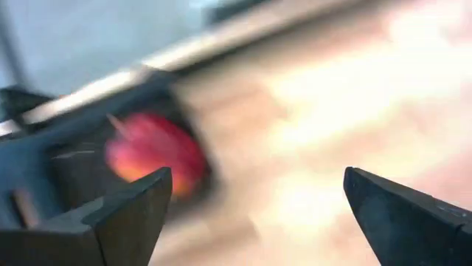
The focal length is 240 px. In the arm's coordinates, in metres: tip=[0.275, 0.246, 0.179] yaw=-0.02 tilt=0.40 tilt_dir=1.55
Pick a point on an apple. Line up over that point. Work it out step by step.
Apple: at (151, 145)
Spot straight below the gripper: (246, 158)
Gap right in the image ≈ -0.089 m
Gap up in the image ≈ 0.015 m
Image right, in the arm's axes = (cos(yaw), sin(yaw)) = (cos(-0.02), sin(-0.02)) = (1.000, -0.020)
Image up, in the arm's axes = (-sin(yaw), cos(yaw)) = (0.020, 1.000)
Move = gap right × image right + gap up × image up = -0.089 × (1.000, -0.020) + 0.015 × (0.020, 1.000) = (-0.089, 0.017) m
Goal = tip + move = (0.275, 0.246) + (-0.089, 0.017) = (0.186, 0.263) m
Distance to move = √((-0.089)² + 0.017²) = 0.091 m
Lined up before the move (within 0.02 m)? 0.091 ≥ 0.02, so no
